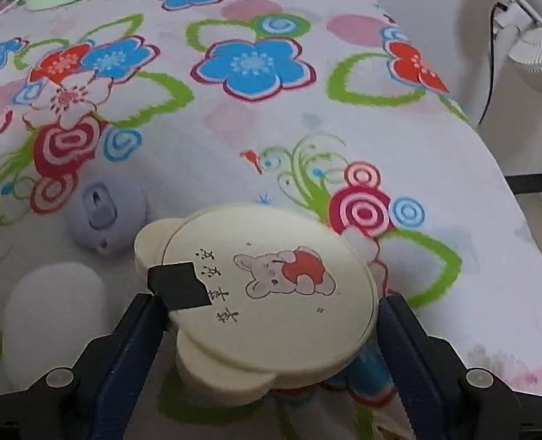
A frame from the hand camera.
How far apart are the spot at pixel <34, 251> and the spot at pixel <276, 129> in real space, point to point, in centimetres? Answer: about 13.6 centimetres
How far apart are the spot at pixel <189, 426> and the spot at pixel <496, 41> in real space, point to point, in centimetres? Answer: about 63.4 centimetres
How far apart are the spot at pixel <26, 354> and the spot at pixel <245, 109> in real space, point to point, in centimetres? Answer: about 16.5 centimetres
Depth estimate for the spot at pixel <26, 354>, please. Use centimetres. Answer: about 10.8 centimetres
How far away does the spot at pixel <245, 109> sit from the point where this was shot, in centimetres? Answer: about 20.8 centimetres
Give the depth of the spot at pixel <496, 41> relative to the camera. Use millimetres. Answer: about 480 millimetres
